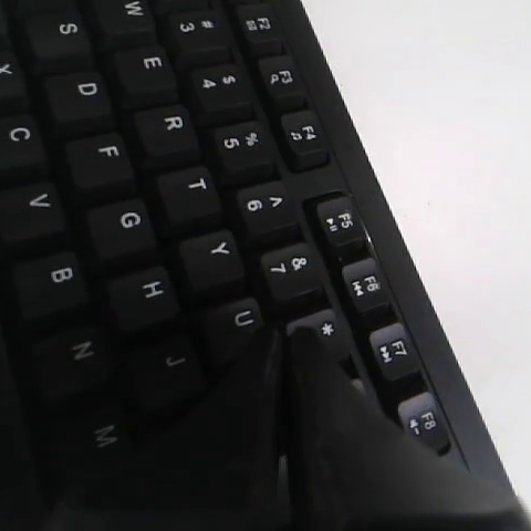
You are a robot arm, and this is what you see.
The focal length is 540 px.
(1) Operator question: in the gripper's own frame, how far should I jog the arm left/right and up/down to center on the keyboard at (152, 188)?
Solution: 3.4 cm to the left, 3.7 cm up
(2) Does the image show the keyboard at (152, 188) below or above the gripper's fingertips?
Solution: Above
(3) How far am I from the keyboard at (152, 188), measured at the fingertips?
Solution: About 6.4 cm
